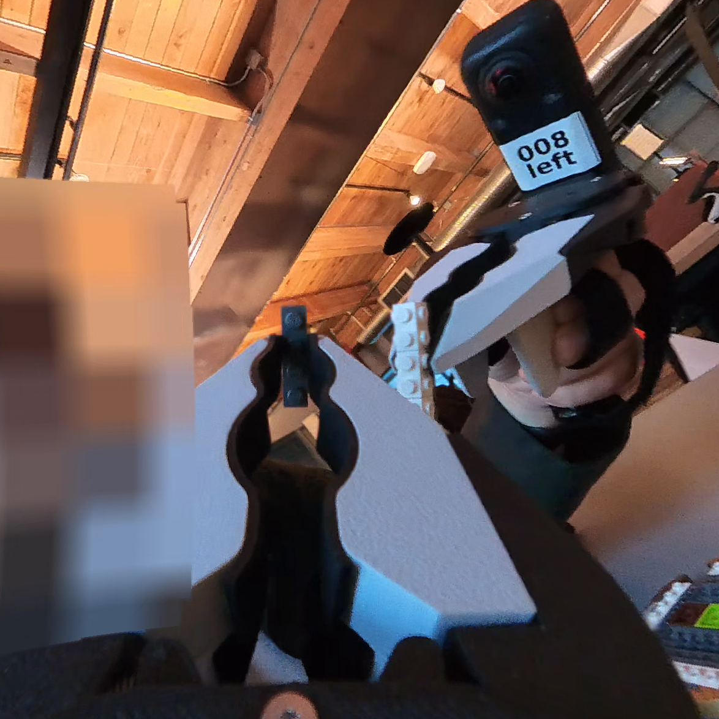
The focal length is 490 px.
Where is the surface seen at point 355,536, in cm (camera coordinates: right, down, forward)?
(-0.1, 2.7, 7.4)

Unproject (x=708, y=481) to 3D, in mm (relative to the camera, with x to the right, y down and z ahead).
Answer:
(265, 96, 417)

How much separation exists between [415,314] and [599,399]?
0.438 feet

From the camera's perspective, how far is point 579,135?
0.836 feet

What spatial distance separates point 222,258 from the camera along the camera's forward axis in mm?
3834

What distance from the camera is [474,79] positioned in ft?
0.820

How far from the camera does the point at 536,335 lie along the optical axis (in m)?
0.202

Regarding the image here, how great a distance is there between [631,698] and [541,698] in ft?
0.033

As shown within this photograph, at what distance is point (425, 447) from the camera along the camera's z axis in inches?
3.69

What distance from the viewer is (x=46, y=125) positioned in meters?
2.176

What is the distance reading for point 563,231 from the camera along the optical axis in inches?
8.27

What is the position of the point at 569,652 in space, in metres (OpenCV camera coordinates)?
(0.025, 0.036, 0.062)

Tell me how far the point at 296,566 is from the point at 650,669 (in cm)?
41.5

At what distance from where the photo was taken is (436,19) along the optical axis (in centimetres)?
304.3

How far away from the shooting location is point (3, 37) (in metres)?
2.025
